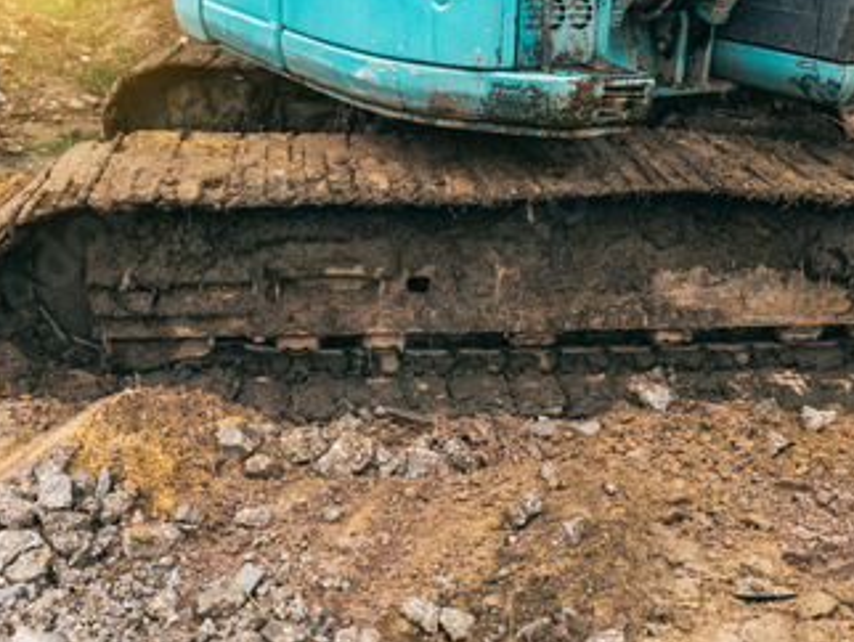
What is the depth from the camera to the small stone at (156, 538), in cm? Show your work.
Opposite edges: (122, 537), (183, 537)
Real span across the line of sight ≈ 18.3 cm
Apparent span = 183 − 122 = 61 px
Focal length ≈ 1050 px
Distance = focal length × real span ÷ apparent span = 1050 × 18.3 ÷ 61 = 315.0 cm
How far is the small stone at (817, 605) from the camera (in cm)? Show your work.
Opposite edges: (796, 610), (839, 603)
Real span across the line of sight ≈ 12.7 cm
Apparent span = √((839 − 796)² + (610 − 603)²) = 44 px
Distance = focal length × real span ÷ apparent span = 1050 × 12.7 ÷ 44 = 303.1 cm
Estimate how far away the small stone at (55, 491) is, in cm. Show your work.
Opposite edges: (56, 467), (56, 510)
Real span across the line of sight ≈ 13.0 cm
Apparent span = 510 − 467 = 43 px
Distance = focal length × real span ÷ apparent span = 1050 × 13.0 ÷ 43 = 317.4 cm
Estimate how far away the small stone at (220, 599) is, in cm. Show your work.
Opposite edges: (195, 599), (247, 599)
Real span across the line of sight ≈ 14.3 cm
Apparent span = 247 − 195 = 52 px
Distance = focal length × real span ÷ apparent span = 1050 × 14.3 ÷ 52 = 288.8 cm
